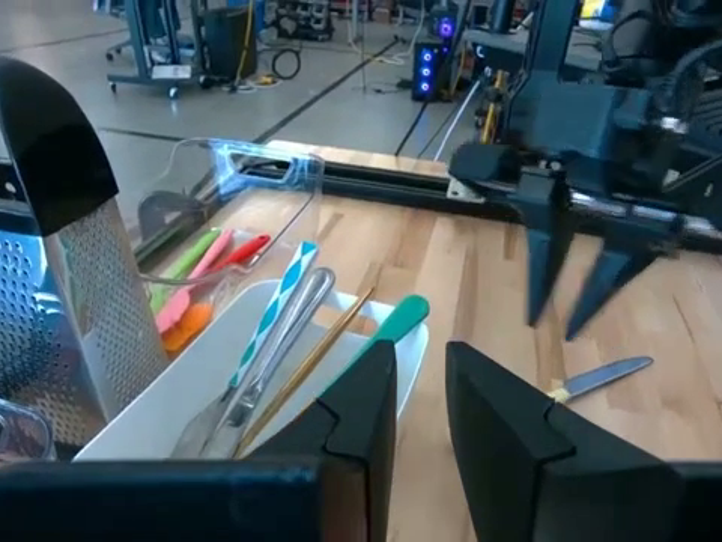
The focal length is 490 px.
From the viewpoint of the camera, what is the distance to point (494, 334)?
444mm

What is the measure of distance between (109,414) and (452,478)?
0.222 metres

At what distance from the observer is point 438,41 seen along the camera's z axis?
3.964m

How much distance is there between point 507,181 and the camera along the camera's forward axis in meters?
0.305

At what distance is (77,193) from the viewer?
9.65 inches

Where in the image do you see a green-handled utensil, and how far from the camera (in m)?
(396,318), 0.329 m

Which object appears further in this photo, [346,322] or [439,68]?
[439,68]

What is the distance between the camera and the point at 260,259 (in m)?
0.538

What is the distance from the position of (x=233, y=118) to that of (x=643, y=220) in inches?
142.46

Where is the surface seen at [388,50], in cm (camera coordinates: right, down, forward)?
(29.6, -231.2, 511.1)

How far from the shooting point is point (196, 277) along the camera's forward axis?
0.492 m

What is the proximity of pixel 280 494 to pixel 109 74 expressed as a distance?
15.842 ft

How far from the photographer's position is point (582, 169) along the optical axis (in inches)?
9.63

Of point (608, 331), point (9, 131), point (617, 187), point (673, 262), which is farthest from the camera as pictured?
point (673, 262)

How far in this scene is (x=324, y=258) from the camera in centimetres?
54.5

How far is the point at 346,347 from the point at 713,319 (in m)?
0.391

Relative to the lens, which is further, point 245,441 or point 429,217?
point 429,217

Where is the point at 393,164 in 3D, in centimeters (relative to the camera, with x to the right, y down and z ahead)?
(5.2, -16.9, 78.0)
